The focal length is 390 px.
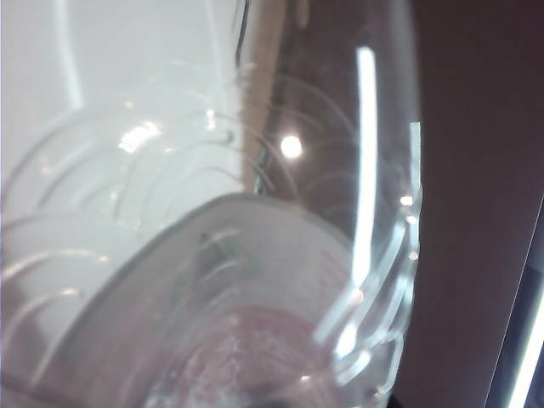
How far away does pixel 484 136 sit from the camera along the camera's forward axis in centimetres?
41.9

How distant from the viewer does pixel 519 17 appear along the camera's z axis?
0.405 meters

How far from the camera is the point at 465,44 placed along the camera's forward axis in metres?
0.423

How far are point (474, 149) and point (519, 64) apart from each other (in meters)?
0.097

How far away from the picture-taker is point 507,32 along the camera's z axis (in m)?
0.410

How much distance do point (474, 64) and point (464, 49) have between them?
20 millimetres

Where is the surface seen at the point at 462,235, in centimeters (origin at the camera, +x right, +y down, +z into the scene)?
(20.5, 3.6, 42.9)

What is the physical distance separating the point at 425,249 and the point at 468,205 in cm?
6.7

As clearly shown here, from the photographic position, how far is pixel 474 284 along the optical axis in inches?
16.79

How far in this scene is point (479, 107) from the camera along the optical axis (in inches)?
16.54

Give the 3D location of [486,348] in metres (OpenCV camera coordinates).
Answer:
(0.229, 0.159, 0.423)

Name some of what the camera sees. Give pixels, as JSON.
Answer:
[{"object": "bottle", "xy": [212, 254]}]

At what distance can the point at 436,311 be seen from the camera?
0.440m

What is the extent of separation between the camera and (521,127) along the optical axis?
1.336ft

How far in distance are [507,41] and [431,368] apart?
368mm
